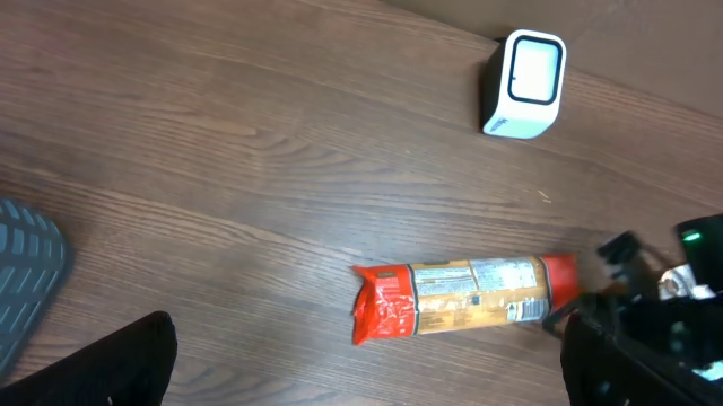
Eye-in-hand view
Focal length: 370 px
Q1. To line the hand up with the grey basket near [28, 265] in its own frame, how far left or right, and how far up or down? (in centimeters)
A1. 29.6cm left, 11.8cm down

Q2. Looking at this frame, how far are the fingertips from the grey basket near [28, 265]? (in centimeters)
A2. 37.2cm

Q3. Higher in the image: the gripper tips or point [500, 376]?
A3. the gripper tips

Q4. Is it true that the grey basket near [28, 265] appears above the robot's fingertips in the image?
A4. yes

